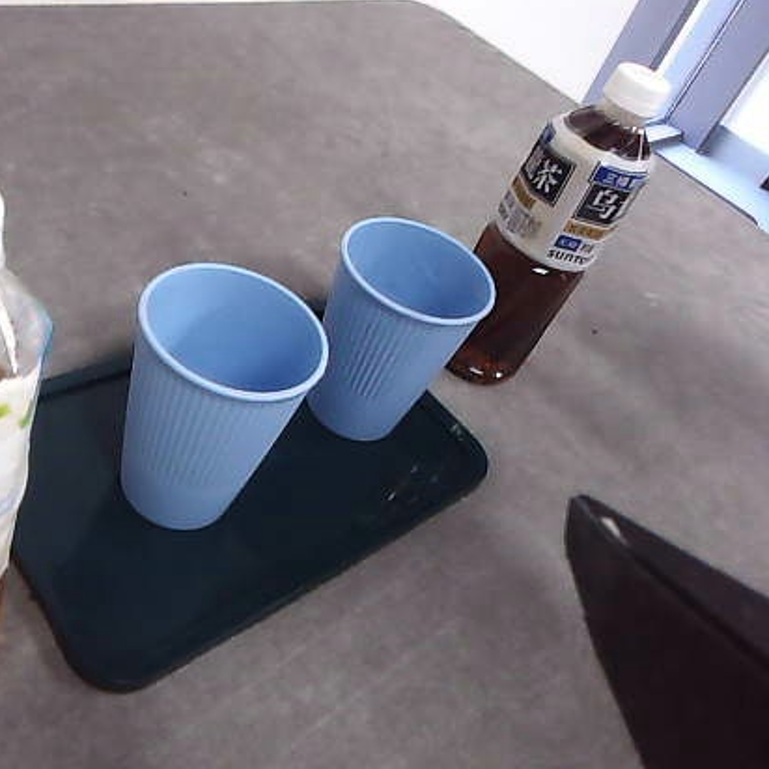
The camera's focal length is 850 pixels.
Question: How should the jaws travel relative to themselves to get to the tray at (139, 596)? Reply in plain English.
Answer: 2.4 inches left, 6.9 inches down and 8.1 inches forward from the fingertips.

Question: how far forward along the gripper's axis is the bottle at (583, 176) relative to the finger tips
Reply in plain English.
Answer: 13.7 inches along the approach axis.

